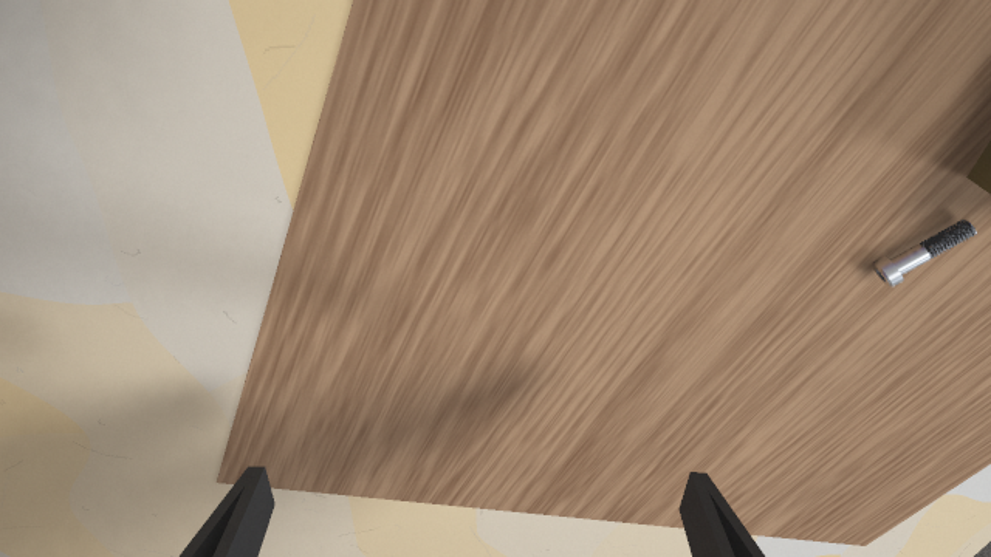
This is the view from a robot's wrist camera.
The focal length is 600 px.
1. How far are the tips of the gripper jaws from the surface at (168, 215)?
9.9 cm
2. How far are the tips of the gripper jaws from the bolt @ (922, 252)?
14.8 cm
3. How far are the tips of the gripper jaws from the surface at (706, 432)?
12.8 cm
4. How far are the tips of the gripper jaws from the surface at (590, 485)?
12.0 cm
